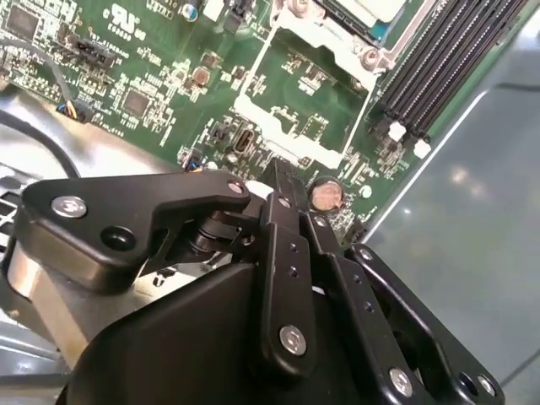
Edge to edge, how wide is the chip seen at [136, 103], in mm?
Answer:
11 millimeters
